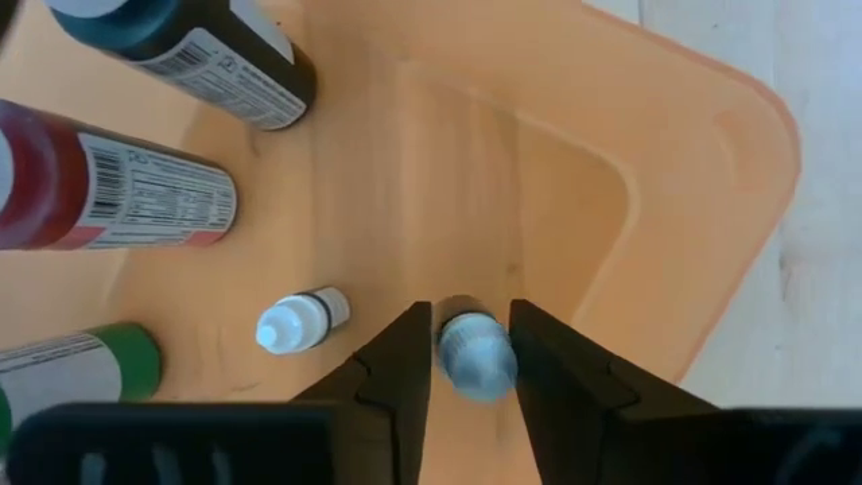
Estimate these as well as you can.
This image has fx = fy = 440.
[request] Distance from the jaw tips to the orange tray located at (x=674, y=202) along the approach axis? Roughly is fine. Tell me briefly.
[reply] 5 centimetres more.
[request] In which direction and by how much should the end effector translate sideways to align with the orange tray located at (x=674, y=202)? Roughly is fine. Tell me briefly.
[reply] Estimate: 7 centimetres to the right.
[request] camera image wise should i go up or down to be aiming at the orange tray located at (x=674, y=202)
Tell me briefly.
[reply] In the picture, up.
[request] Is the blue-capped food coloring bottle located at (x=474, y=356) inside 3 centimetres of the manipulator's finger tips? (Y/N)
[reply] Y.
